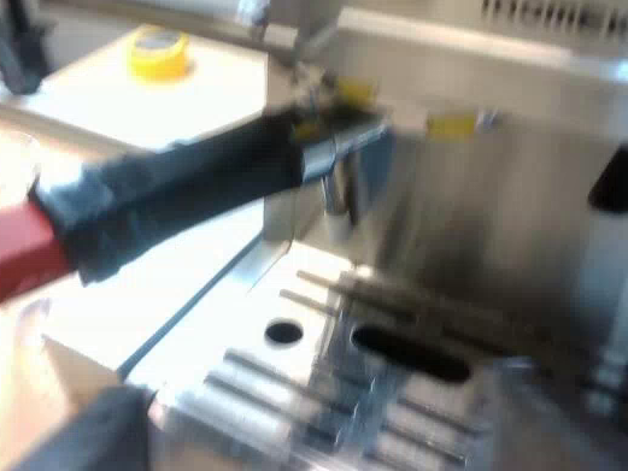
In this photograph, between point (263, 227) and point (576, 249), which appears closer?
point (576, 249)

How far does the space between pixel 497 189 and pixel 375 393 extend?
0.101 m

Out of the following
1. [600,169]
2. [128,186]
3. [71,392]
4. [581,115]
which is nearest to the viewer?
[581,115]

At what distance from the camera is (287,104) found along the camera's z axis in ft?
1.127

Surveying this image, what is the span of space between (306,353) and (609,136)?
203mm

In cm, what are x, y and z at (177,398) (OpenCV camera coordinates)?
(-5.9, 7.0, 31.6)

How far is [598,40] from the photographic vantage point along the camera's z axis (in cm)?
14.6

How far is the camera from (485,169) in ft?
1.011

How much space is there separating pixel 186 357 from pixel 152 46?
414mm

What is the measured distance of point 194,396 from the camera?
0.315m

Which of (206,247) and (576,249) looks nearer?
(576,249)

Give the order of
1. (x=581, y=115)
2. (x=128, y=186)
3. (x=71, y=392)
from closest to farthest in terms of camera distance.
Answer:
(x=581, y=115) < (x=128, y=186) < (x=71, y=392)

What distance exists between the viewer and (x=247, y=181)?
277 mm

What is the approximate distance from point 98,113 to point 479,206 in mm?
362

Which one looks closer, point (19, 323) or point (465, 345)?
point (465, 345)

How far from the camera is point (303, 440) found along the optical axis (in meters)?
0.298

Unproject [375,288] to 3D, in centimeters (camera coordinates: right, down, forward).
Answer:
(3.1, 2.6, 36.6)

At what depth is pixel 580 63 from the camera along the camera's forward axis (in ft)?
0.489

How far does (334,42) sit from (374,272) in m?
0.208

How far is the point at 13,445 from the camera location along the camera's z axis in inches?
14.32

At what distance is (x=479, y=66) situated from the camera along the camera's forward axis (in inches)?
6.30

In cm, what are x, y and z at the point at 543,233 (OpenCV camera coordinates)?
(9.6, -0.1, 31.1)

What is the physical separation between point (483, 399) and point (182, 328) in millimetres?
143
